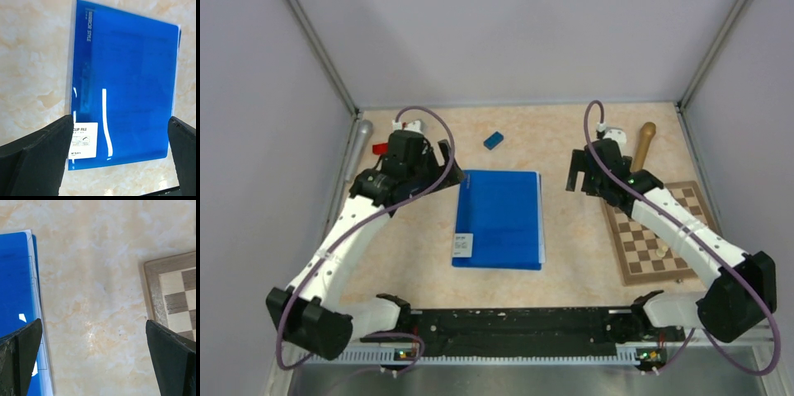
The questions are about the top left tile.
The approach-axis offset between the TCP and the folder at (126, 81) is 19.0 cm.
Lining my fingers up with the folder at (126, 81) takes a sideways move of 1.6 cm to the right.
